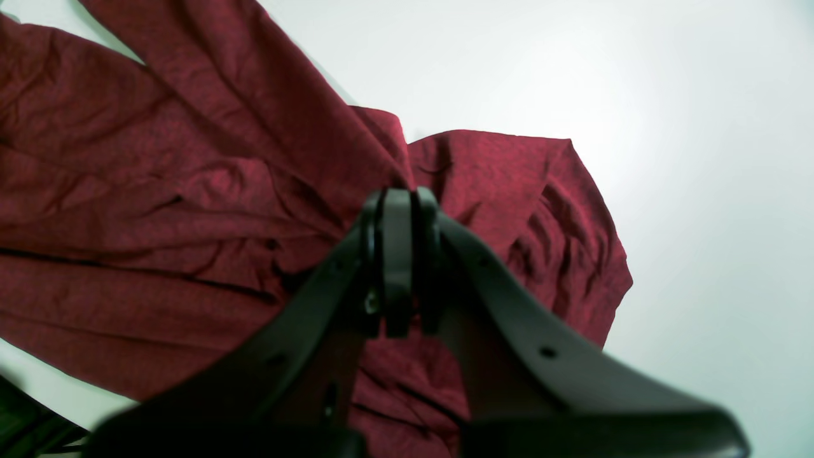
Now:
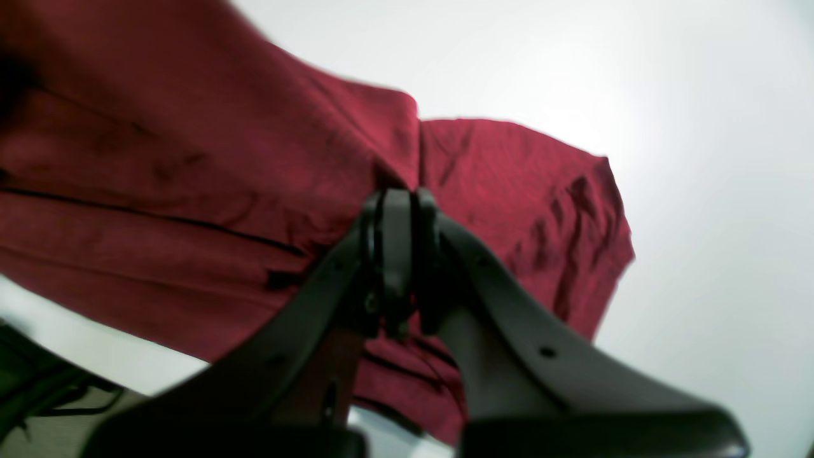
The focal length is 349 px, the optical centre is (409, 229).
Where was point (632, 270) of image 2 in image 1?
[629, 298]
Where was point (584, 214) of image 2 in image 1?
[572, 239]
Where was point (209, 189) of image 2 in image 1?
[177, 242]
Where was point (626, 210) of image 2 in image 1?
[618, 231]
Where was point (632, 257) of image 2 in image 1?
[629, 282]
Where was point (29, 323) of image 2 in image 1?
[14, 377]
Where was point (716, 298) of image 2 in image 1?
[725, 323]
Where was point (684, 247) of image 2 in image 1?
[686, 271]
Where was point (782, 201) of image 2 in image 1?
[793, 217]
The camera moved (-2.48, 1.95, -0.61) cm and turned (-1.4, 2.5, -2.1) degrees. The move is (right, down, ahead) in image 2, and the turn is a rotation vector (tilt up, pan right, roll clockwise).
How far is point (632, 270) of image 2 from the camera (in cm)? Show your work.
In image 1: (629, 298)
Lens distortion: small
Without the rotation = (629, 298) rotated by (1.4, -2.5, 2.1) degrees = (605, 295)
Parallax in x = 605 - 632 = -27 px
Pixels from centre = 605 - 409 = 196 px
Depth = (focal length × move right - pixels from centre × move ahead) / parallax = (349 × (-2.48) - 196 × (-0.61)) / (-27) = (-865.52 - (-119.56)) / (-27) = -745.96 / (-27) = 27.6 cm
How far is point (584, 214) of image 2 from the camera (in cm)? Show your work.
In image 1: (572, 239)
Lens distortion: small
Without the rotation = (572, 239) rotated by (1.4, -2.5, 2.1) degrees = (553, 236)
Parallax in x = 553 - 584 = -31 px
Pixels from centre = 553 - 409 = 144 px
Depth = (focal length × move right - pixels from centre × move ahead) / parallax = (349 × (-2.48) - 144 × (-0.61)) / (-31) = (-865.52 - (-87.84)) / (-31) = -777.68 / (-31) = 25.1 cm
